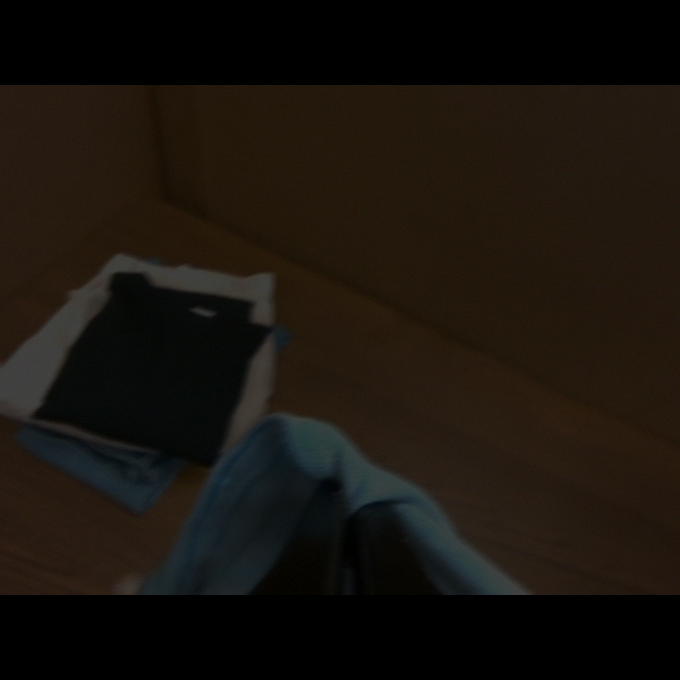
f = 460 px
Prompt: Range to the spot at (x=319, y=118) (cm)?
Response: 59.2

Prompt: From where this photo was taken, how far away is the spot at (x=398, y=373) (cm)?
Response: 71.2

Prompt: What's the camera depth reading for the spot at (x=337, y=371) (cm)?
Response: 69.0

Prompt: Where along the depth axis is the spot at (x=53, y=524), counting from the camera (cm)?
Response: 50.2

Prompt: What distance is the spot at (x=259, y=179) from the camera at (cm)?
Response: 70.6

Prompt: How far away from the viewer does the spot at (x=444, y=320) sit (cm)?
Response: 76.1

